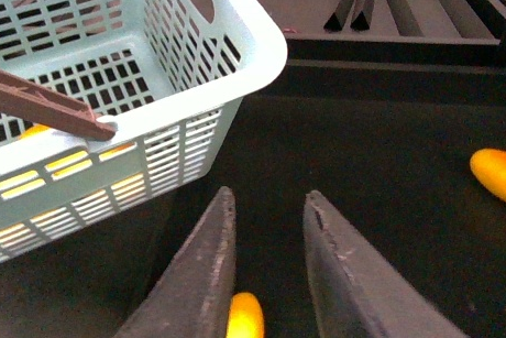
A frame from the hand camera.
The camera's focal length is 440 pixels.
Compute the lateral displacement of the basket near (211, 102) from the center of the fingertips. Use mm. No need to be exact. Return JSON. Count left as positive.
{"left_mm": 20}
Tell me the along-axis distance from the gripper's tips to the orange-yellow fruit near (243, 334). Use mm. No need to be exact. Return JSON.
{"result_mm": 188}
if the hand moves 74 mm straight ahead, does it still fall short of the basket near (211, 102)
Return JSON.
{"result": true}
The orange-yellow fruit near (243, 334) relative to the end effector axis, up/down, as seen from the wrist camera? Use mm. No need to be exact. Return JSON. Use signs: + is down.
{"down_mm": 346}
